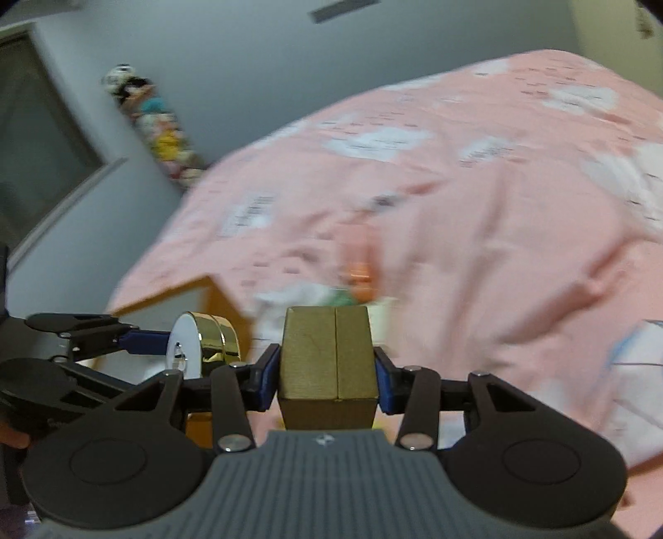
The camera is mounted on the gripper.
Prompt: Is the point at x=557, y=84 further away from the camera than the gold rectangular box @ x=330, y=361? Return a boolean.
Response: True

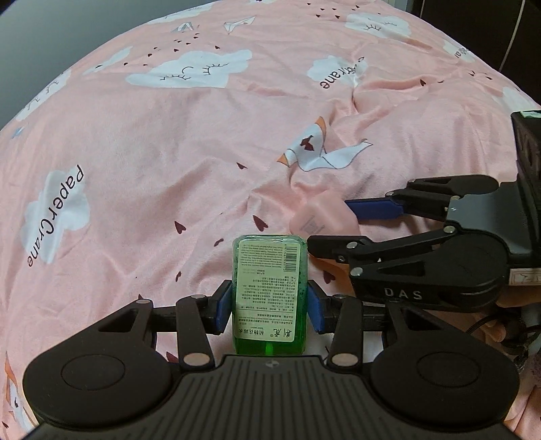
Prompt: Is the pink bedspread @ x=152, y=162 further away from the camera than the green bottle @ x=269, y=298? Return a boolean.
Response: True

